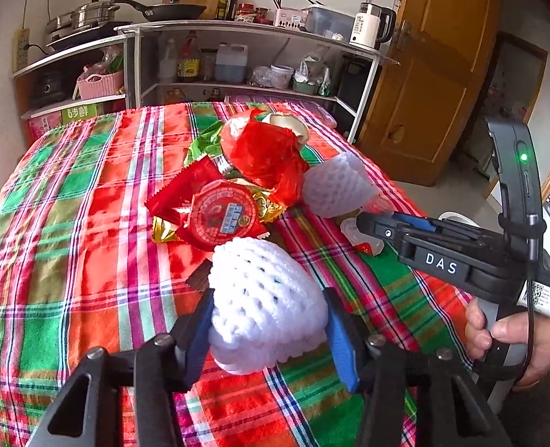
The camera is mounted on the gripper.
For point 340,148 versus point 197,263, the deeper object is point 340,148.
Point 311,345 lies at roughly 4.1 inches from the camera.
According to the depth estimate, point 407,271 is 7.9 inches from the camera.
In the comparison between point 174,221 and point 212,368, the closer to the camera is point 212,368.
